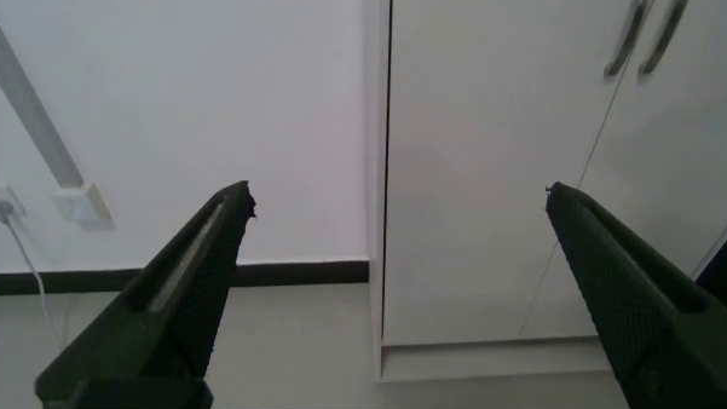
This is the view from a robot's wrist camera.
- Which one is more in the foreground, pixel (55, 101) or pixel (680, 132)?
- Pixel (680, 132)
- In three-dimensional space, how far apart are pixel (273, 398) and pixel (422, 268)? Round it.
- 37 cm
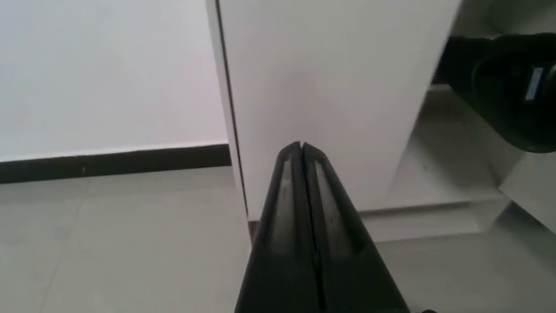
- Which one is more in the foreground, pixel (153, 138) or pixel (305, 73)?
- Pixel (305, 73)
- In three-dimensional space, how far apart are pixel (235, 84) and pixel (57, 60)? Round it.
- 38 cm
